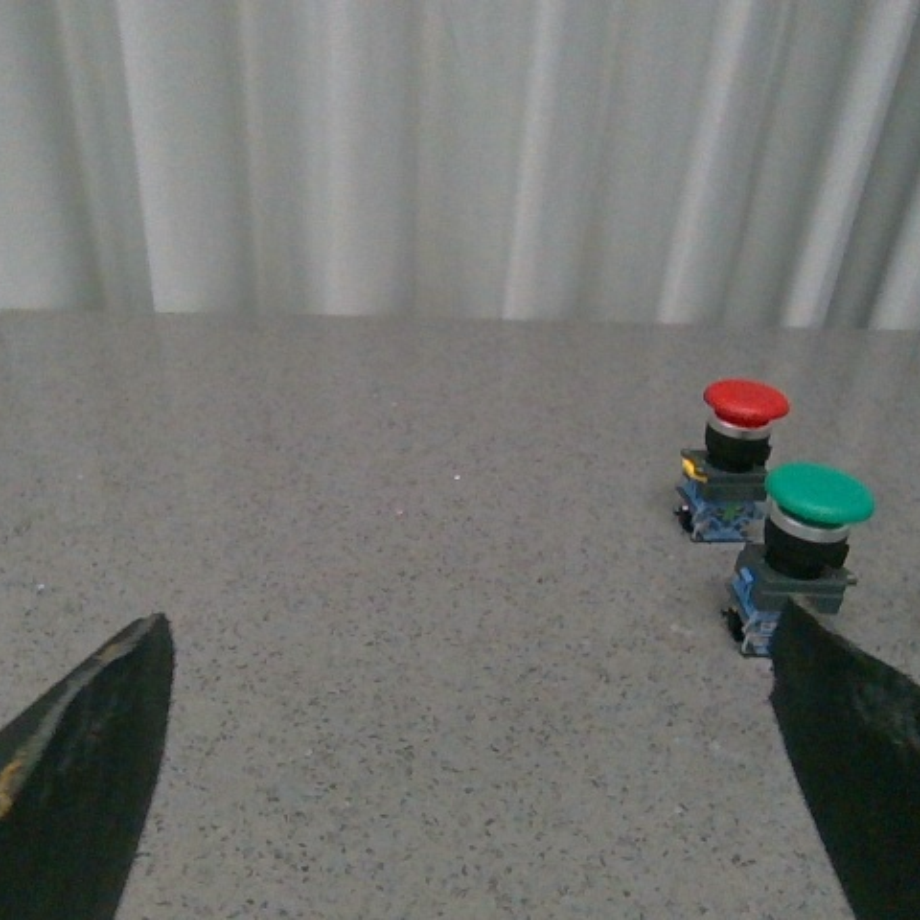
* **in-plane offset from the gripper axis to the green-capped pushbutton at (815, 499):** right 0.148 m; down 0.079 m
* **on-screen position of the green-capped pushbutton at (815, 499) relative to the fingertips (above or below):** above
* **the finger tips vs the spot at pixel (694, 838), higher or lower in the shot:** higher
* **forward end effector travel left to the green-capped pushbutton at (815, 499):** 0.159 m
